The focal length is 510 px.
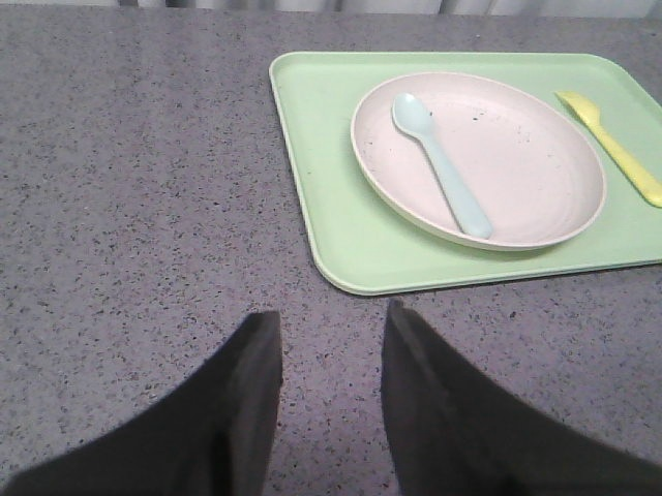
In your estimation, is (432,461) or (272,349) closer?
(432,461)

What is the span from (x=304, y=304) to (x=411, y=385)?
0.224 meters

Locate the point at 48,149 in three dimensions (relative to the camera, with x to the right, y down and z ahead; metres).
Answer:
(-0.205, -0.055, 0.370)

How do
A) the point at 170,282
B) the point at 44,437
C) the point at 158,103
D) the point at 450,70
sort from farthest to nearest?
the point at 450,70 > the point at 158,103 > the point at 170,282 > the point at 44,437

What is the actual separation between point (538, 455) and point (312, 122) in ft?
1.266

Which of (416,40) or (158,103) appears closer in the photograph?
(158,103)

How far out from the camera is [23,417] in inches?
9.85

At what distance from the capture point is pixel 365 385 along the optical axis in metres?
0.286

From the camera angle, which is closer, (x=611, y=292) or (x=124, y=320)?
(x=124, y=320)

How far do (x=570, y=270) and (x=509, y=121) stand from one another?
16.3cm

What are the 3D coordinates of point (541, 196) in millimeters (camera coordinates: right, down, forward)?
(165, -22, 400)

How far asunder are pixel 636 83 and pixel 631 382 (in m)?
0.351

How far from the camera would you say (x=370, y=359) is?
297 millimetres

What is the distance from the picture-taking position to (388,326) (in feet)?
0.382

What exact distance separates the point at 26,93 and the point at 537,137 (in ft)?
1.385

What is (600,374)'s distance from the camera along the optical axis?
1.025ft

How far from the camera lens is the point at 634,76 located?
56.0cm

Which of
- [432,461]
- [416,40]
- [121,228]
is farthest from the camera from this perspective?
[416,40]

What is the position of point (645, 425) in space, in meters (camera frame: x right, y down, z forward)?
(0.181, 0.116, 0.295)

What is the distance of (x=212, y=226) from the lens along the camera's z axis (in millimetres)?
344

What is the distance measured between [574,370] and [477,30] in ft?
1.355

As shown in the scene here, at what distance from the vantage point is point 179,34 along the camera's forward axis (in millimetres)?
491

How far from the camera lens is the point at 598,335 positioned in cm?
33.1
